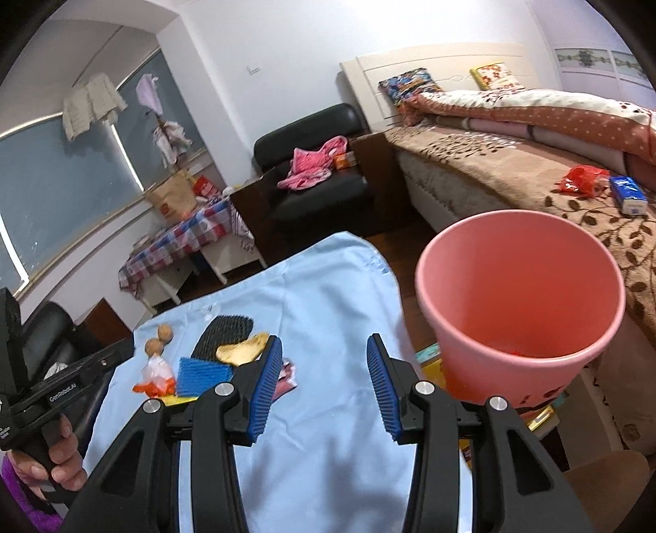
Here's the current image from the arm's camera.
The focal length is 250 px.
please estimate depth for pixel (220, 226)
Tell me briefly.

The camera is 4.6 feet from pixel (220, 226).

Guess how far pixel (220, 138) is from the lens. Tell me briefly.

Maybe 5.3 feet.

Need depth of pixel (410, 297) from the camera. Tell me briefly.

Roughly 3.1 feet.

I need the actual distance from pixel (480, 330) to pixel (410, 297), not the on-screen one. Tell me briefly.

It's about 2.1 feet.

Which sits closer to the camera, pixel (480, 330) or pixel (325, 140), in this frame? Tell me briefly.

Pixel (480, 330) is closer to the camera.

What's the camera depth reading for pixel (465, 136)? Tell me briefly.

About 2.3 feet.

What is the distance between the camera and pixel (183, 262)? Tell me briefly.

Depth: 6.4 feet.

